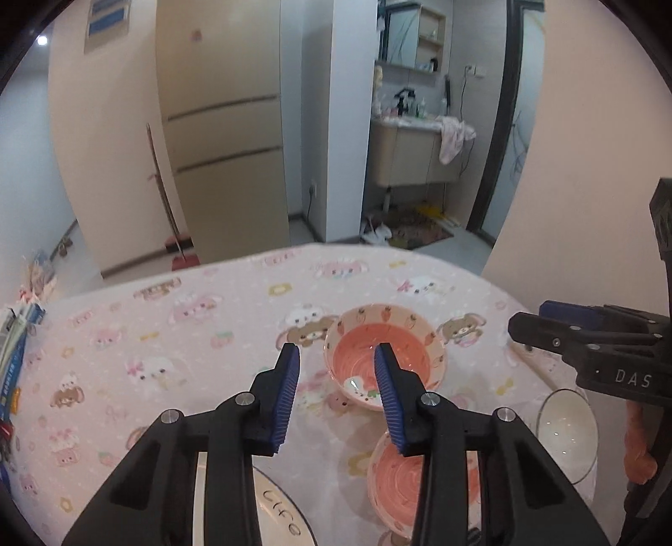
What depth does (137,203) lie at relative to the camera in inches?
47.56

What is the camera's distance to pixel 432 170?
1.539m

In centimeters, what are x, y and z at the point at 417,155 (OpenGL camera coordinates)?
(50.6, 79.5, -140.2)

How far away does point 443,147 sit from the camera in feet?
4.541

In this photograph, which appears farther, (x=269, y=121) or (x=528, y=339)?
(x=269, y=121)

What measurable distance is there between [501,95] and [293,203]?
1757 millimetres

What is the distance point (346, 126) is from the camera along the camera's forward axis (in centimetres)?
114.2

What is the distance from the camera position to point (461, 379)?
27.3 centimetres

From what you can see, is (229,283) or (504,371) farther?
(229,283)

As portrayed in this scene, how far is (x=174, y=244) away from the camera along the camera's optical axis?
1.384 m

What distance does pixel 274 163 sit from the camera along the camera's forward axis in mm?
1061

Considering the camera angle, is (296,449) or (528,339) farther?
(296,449)

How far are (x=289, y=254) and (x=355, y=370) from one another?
0.244 metres

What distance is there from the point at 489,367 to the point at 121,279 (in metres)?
2.025

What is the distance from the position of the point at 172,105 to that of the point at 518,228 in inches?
48.36

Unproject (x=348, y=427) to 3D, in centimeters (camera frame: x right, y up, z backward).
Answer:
(1.4, -14.7, -23.4)

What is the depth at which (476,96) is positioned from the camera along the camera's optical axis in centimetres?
132.4

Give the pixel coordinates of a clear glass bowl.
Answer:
[565, 437]
